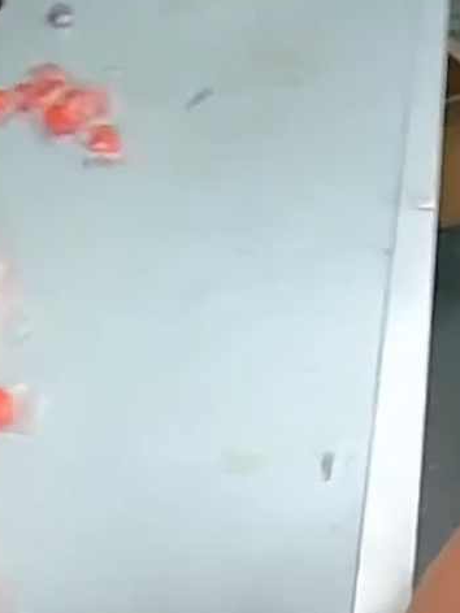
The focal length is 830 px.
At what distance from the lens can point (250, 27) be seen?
962 millimetres

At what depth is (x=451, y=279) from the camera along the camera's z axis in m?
1.713

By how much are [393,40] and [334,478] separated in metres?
0.764

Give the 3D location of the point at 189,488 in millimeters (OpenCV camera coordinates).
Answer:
(-20, 89, 392)

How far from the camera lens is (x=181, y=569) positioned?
0.359 meters

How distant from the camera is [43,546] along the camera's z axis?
0.361 metres

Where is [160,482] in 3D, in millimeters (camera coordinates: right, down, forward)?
(-34, 86, 393)

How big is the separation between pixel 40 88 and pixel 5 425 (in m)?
0.320

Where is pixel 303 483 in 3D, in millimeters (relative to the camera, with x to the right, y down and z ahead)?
(36, 87, 401)

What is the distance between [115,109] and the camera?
0.635 m

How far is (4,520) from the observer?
0.375m

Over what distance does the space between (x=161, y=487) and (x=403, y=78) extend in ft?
2.817

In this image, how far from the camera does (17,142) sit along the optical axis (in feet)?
2.082

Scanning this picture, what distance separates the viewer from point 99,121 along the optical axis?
0.632 m

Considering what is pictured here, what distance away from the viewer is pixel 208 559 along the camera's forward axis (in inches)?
14.38

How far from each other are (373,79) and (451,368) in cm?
68.3
